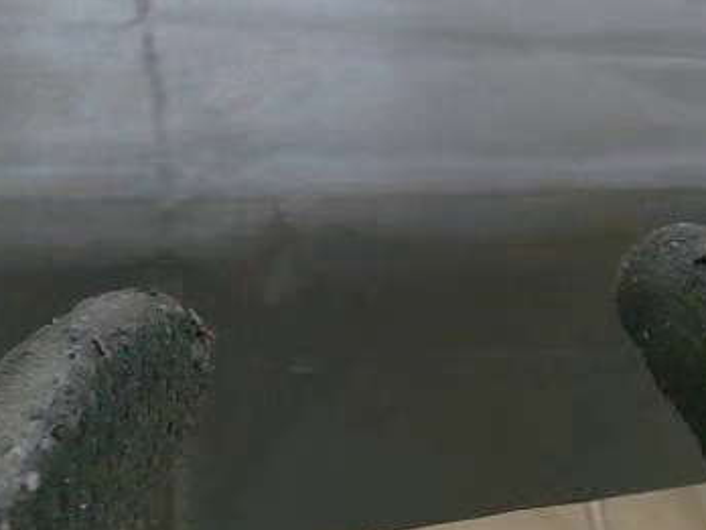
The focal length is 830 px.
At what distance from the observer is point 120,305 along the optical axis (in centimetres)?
8.9

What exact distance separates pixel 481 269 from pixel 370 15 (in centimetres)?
10.0

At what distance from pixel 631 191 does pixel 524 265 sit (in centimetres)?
3.3

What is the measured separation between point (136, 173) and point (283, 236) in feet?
0.11

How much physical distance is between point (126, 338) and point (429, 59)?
0.539 ft

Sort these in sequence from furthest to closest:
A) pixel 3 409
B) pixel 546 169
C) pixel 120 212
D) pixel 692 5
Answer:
pixel 692 5, pixel 546 169, pixel 120 212, pixel 3 409

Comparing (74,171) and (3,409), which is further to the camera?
(74,171)

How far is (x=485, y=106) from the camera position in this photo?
0.698 ft

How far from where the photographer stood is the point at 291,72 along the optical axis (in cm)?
21.1

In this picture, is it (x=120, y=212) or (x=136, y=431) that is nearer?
(x=136, y=431)

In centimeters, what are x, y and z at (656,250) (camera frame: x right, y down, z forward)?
(3.6, -0.2, 9.6)

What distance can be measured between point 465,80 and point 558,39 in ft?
0.16

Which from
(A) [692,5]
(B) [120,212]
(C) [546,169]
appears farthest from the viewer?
(A) [692,5]

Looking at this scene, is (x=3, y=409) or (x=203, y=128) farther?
(x=203, y=128)

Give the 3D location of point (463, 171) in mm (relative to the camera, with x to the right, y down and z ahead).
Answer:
(26, -22, 188)

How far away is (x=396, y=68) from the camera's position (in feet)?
0.72

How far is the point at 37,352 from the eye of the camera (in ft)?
0.26

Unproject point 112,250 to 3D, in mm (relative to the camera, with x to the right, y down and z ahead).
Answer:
(-46, -3, 161)

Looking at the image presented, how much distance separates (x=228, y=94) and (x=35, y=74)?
0.04m

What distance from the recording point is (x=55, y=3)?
0.22 meters

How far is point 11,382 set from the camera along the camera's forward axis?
7.3cm

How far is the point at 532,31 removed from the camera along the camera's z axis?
0.25m

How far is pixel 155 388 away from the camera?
0.291ft
